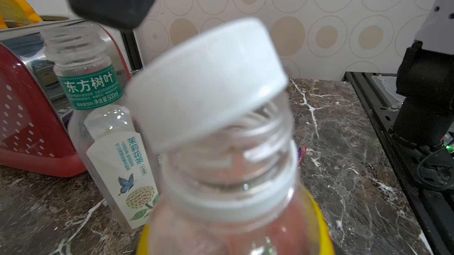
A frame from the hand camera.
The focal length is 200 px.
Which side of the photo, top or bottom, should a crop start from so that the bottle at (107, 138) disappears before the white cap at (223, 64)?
bottom
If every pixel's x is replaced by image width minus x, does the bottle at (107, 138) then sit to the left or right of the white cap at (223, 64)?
right
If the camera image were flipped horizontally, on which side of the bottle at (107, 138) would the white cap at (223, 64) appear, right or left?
left
